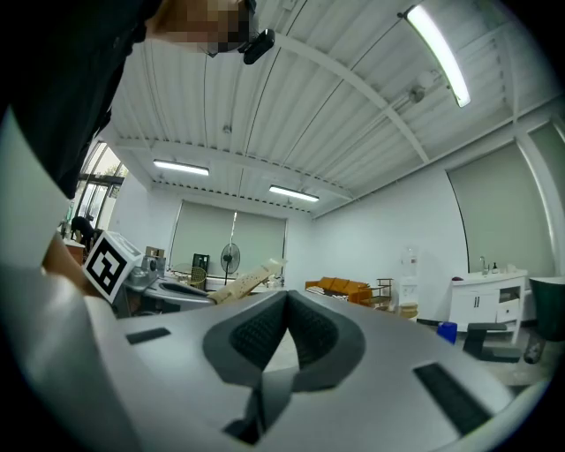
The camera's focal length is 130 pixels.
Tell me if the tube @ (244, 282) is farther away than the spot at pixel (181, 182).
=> Nope.
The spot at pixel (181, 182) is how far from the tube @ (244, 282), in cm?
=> 444.0 centimetres.
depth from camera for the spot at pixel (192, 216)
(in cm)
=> 364.2 centimetres.
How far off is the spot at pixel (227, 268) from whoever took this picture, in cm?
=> 317.6 centimetres.
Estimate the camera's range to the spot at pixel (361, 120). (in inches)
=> 56.4 inches.
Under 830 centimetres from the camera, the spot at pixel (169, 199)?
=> Yep.
